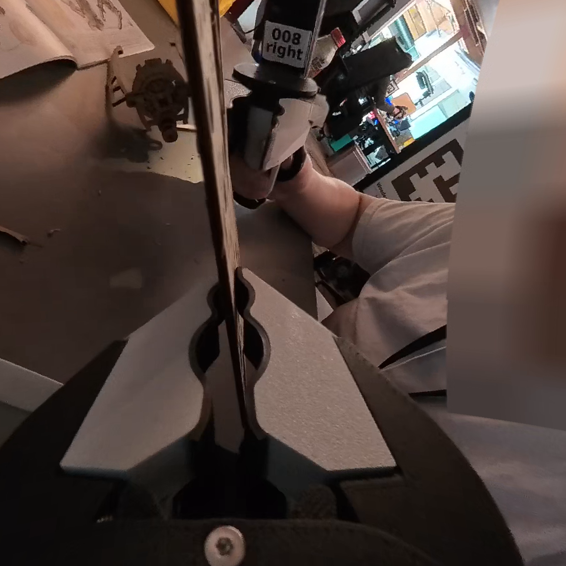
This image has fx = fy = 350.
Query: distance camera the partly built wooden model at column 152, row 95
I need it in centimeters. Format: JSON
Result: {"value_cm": 28}
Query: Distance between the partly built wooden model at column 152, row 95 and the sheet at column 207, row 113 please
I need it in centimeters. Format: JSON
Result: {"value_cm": 26}
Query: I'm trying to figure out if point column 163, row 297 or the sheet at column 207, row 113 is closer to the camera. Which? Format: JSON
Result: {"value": "sheet at column 207, row 113"}
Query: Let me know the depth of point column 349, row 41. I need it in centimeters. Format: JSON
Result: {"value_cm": 183}
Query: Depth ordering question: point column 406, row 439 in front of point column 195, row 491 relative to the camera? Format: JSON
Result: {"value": true}
